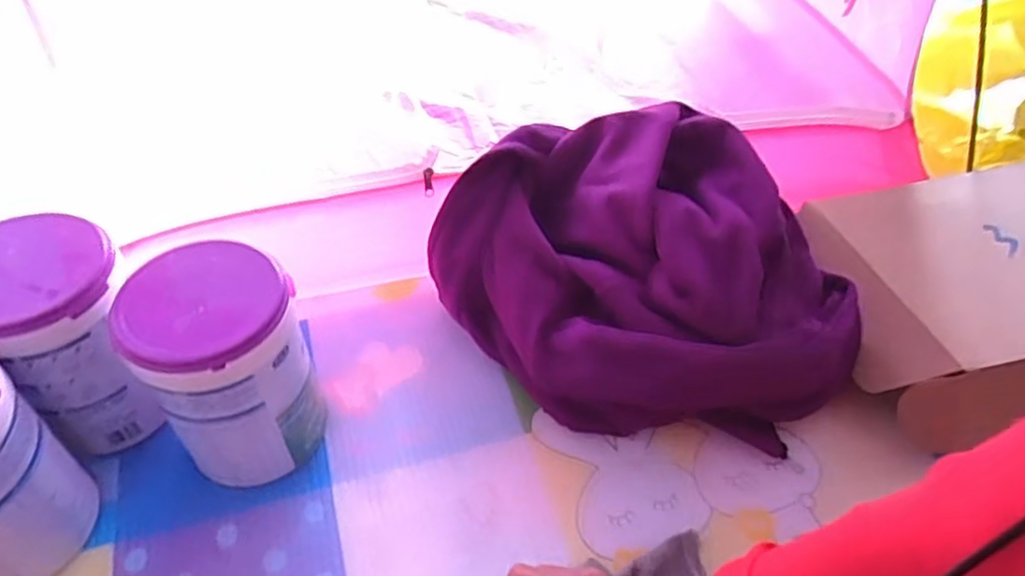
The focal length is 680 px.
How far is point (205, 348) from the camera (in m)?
0.524
